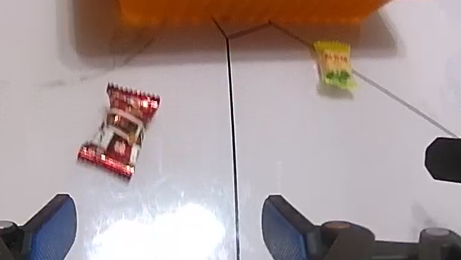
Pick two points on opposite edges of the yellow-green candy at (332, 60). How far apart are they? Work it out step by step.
Actual size ≈ 4.2 cm
Edges: (330, 40), (336, 92)
Apparent size = √((336 - 330)² + (92 - 40)²) = 52 px
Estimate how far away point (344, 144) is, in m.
0.315
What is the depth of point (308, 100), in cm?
33.2
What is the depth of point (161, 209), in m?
0.268
